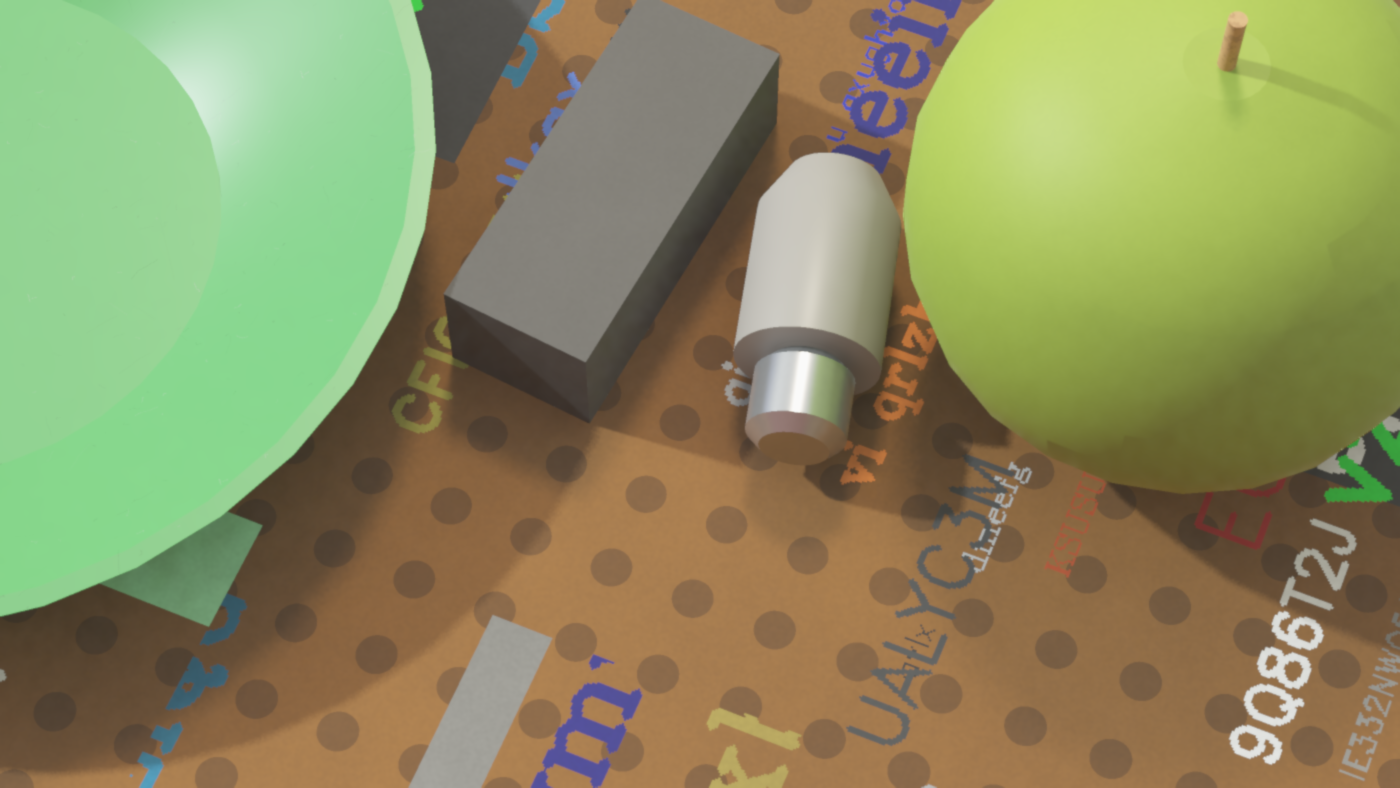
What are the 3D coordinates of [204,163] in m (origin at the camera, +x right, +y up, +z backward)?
(-0.075, 0.035, -0.506)

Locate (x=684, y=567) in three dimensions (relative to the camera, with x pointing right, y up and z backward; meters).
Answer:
(-0.002, -0.025, -0.479)

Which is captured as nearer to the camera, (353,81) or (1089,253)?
(1089,253)

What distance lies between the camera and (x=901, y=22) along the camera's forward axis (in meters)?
0.523

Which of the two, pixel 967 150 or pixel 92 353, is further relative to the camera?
pixel 92 353

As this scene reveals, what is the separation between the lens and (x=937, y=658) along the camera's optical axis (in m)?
0.473

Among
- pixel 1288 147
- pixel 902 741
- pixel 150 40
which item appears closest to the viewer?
pixel 1288 147

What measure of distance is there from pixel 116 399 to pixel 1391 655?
18.8 centimetres

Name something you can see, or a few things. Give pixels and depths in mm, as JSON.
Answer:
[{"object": "plug", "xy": [816, 304], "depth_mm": 475}]

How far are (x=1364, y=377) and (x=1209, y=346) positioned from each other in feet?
0.079

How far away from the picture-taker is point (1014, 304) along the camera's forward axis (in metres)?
0.439

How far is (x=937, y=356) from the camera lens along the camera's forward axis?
1.625 feet

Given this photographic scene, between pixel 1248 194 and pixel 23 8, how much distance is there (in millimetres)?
202

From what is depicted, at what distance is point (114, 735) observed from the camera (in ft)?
1.533

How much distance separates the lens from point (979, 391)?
0.459 metres

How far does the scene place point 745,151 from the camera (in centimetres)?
50.4

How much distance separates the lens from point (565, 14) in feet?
1.717

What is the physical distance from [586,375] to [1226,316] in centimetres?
9.7
